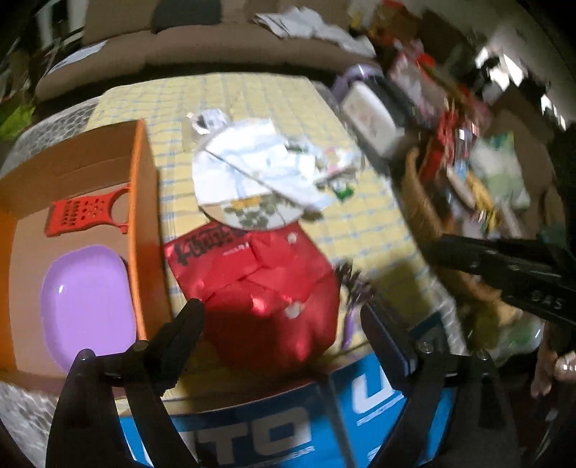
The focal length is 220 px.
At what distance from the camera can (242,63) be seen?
767mm

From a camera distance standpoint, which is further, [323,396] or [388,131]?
[388,131]

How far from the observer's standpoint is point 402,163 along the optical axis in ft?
1.35

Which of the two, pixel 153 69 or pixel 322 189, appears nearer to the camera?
pixel 322 189

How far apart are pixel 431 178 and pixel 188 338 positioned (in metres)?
0.45

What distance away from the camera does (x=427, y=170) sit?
1.169ft

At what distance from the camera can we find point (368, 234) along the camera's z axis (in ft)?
1.01

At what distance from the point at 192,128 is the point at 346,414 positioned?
40.8 centimetres

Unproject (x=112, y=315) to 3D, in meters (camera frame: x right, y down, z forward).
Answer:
(-0.176, 0.077, 0.168)

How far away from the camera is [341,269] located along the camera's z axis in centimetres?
27.2

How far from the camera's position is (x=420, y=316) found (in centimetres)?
26.9

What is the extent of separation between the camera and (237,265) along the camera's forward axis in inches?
8.68

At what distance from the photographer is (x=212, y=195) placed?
0.25 meters

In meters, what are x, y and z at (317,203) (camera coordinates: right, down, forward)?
(0.040, -0.043, 0.260)

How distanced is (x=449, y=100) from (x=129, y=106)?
62.9 centimetres

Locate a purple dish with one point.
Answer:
(86, 306)

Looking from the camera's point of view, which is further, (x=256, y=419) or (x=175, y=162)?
(x=175, y=162)

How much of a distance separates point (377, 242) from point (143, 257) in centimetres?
29.4

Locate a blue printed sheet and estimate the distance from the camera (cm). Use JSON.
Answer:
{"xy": [288, 428], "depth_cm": 13.0}
